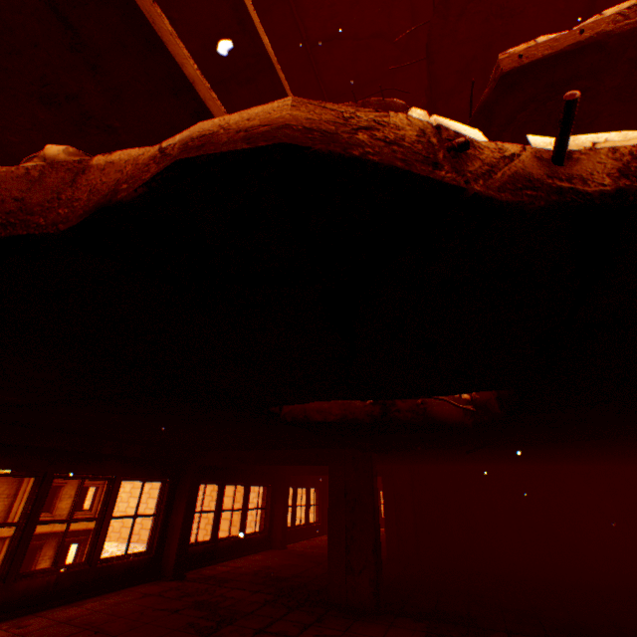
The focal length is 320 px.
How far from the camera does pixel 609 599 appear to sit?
6543mm

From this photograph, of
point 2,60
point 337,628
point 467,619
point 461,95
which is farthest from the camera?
point 461,95

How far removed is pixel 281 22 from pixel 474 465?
1325 centimetres

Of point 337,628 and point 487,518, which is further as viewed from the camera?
point 487,518

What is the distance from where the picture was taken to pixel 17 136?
4016mm

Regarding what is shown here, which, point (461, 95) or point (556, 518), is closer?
point (461, 95)

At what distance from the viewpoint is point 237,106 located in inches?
255

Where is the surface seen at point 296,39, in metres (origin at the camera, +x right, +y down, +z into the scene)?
(-0.56, -6.93, 7.91)

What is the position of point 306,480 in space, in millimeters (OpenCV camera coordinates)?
(-571, 7419, 14609)

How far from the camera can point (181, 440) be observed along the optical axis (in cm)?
649

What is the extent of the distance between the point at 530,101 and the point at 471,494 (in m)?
10.2

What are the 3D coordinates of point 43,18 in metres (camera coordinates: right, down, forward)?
(-2.58, -2.81, 2.98)

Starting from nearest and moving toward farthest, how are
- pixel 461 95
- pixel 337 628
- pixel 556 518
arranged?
pixel 337 628
pixel 461 95
pixel 556 518

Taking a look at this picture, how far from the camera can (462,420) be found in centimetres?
372

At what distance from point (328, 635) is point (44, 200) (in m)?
6.14

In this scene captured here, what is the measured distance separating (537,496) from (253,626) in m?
8.42

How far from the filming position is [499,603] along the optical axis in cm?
611

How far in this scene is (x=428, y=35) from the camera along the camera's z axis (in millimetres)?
5453

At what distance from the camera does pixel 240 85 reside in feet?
20.1

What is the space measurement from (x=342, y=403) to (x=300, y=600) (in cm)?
488

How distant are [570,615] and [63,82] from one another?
1082cm

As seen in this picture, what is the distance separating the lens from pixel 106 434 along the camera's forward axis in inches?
236

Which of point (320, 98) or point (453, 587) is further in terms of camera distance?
point (320, 98)
